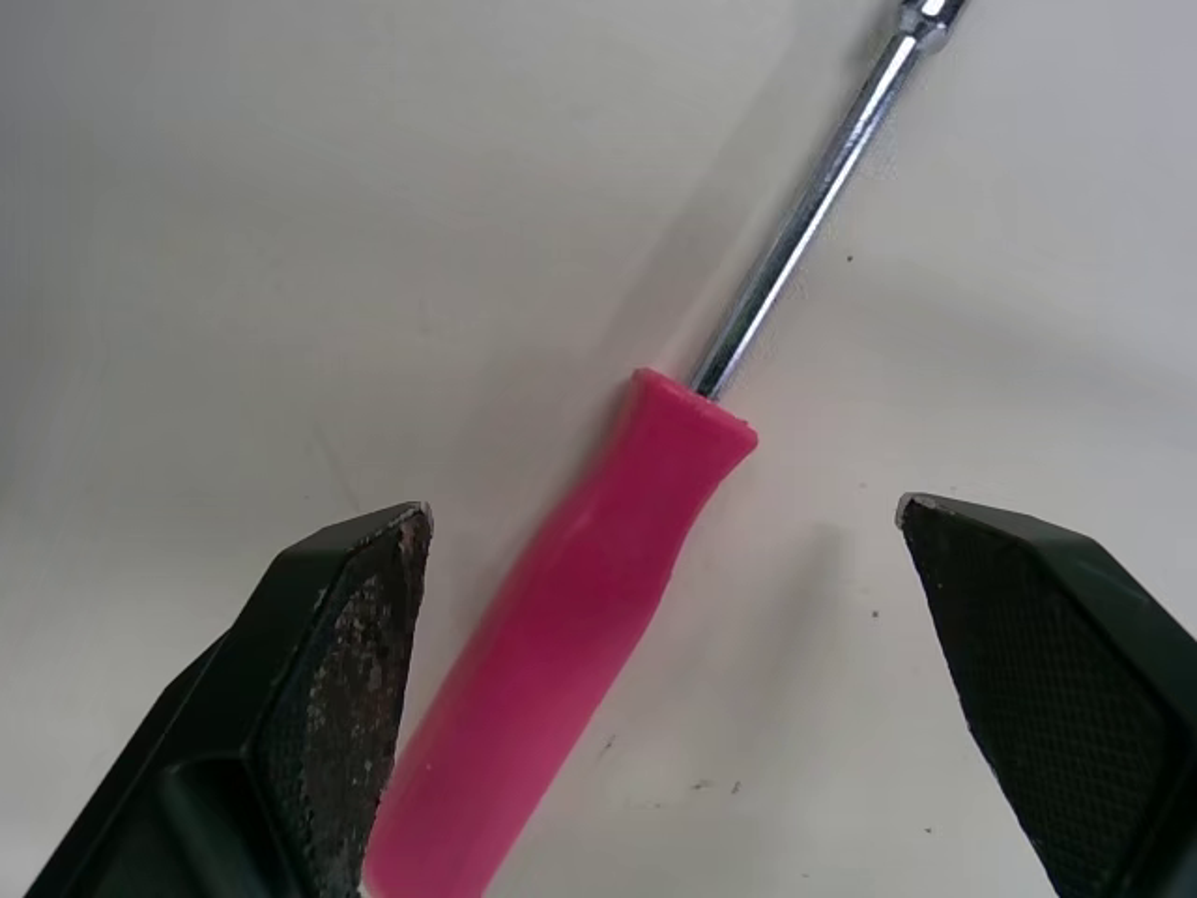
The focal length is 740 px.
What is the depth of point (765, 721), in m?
0.121
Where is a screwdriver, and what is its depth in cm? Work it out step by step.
Position in the image: (563, 711)
Endpoints: (622, 419), (720, 480)
Size in the image = √((720 - 622)² + (480 - 419)²) = 115 px
Actual size ≈ 1.7 cm
Depth = focal length × actual size / size in the image = 740 × 1.7 / 115 = 10.9 cm
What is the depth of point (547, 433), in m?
0.109
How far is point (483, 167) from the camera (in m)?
0.100
